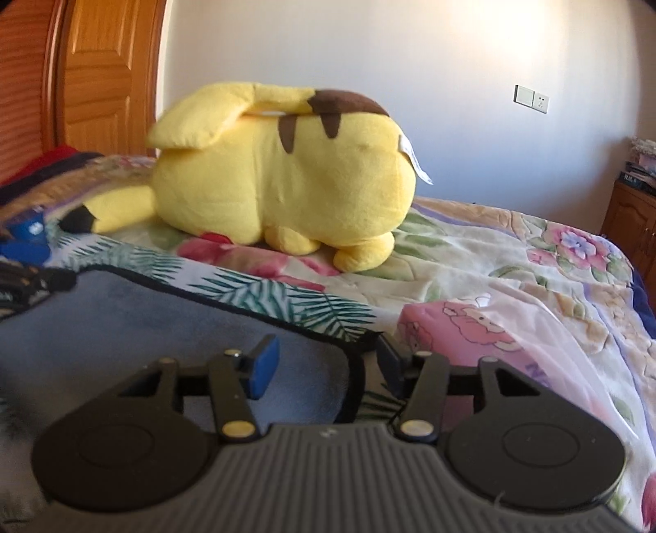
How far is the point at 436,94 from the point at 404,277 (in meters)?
1.105

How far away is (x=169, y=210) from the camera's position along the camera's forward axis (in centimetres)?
36.7

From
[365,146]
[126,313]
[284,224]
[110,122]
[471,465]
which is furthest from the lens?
[110,122]

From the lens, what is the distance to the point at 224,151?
0.348 meters

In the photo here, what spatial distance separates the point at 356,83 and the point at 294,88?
1.000 metres

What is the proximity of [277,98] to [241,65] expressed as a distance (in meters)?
1.219

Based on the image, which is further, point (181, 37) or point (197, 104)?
point (181, 37)

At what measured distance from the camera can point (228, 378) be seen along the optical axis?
0.078 meters

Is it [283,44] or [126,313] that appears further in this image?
[283,44]

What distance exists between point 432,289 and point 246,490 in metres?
0.339

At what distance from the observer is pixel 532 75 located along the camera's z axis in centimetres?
90.0

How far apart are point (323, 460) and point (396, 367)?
0.059 metres

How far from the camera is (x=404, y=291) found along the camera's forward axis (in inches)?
13.55

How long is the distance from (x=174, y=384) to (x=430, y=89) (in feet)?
4.498

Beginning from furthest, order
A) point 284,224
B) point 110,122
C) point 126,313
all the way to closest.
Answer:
point 110,122 > point 284,224 > point 126,313

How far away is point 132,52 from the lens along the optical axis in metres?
1.026

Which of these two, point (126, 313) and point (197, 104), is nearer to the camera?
point (126, 313)

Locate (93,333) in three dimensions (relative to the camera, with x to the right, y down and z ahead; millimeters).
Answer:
(-186, 51, 181)

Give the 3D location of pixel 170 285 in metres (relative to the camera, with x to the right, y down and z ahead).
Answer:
(-0.149, 0.015, 0.257)

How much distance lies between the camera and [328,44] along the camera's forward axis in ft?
3.556

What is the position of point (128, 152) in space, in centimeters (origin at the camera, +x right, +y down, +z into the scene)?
(-109.8, -64.0, 130.3)

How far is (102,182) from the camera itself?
0.517 m

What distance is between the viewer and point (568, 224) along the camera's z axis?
113.9 cm
